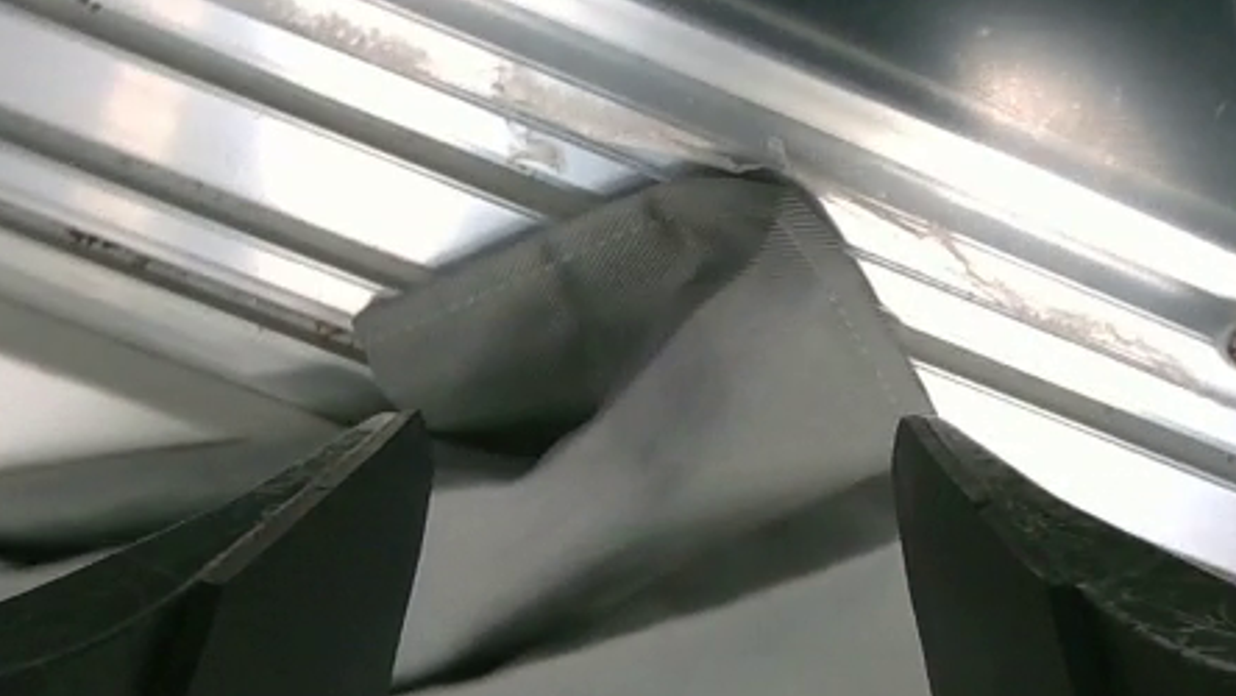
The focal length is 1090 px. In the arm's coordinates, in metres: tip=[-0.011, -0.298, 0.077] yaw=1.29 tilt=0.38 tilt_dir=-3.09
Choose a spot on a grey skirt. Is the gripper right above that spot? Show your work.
Grey skirt: pixel (638, 327)
Going straight down, the gripper lands at: (713, 231)
Gap right in the picture: about -0.015 m
Gap up in the picture: about -0.021 m
Picture right, in the arm's axes = (cos(yaw), sin(yaw)) = (cos(1.29), sin(1.29)) = (0.277, 0.961)
Picture up, in the arm's axes = (-sin(yaw), cos(yaw)) = (-0.961, 0.277)
Move = gap right * picture right + gap up * picture up = -0.015 * (0.277, 0.961) + (-0.021) * (-0.961, 0.277) = (0.016, -0.020) m
New position = tip + move = (-0.011, -0.298) + (0.016, -0.020) = (0.005, -0.318) m
Distance to move = sqrt(0.016^2 + (-0.020)^2) = 0.026 m
Lined up (within 0.02 m)? 0.026 >= 0.02, so no
